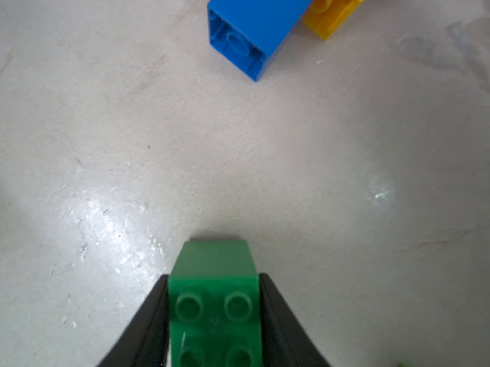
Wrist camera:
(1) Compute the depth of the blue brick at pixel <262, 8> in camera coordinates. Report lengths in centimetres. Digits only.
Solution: 9.4
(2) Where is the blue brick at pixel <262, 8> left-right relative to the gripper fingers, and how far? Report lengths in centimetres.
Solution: right: 1.9
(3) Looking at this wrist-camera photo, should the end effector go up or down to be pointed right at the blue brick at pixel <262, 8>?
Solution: up
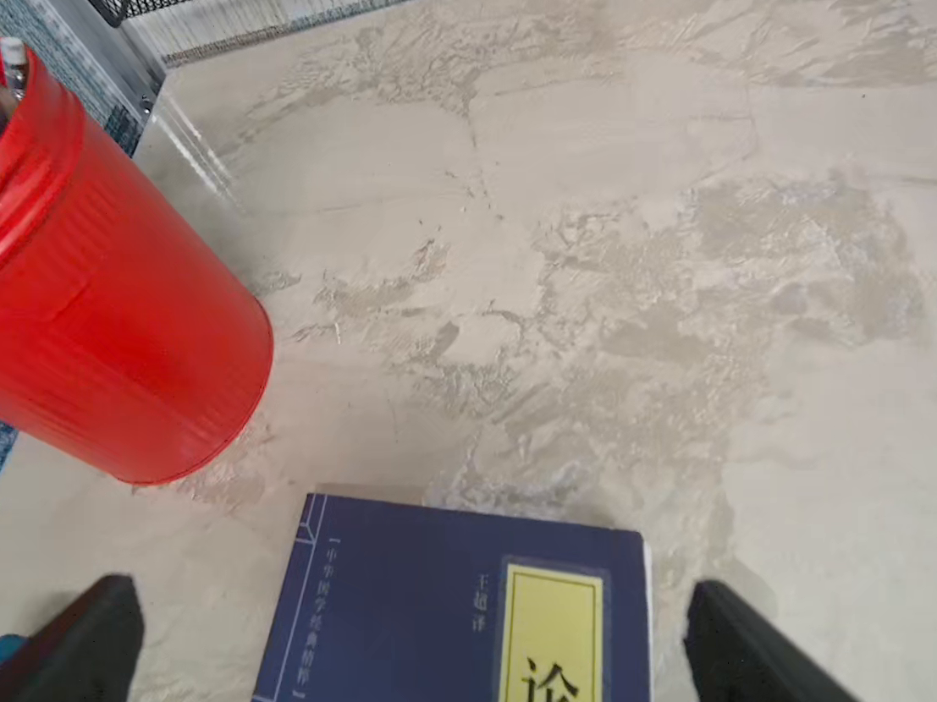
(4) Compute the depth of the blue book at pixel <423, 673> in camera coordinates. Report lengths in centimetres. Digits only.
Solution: 17.7
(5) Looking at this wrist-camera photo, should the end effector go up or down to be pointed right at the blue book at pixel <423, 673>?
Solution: down
